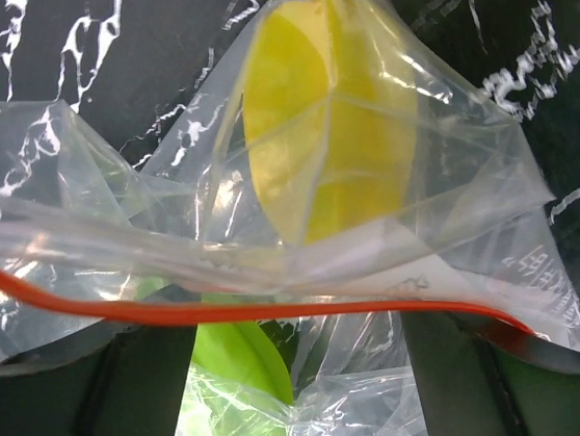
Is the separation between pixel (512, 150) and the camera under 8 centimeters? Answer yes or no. No.
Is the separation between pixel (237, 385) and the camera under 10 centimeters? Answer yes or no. No.
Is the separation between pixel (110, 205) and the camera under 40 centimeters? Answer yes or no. Yes.
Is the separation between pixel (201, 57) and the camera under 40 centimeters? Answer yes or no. Yes.
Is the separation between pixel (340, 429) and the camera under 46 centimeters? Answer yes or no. Yes.
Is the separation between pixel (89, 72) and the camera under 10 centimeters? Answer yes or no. No.
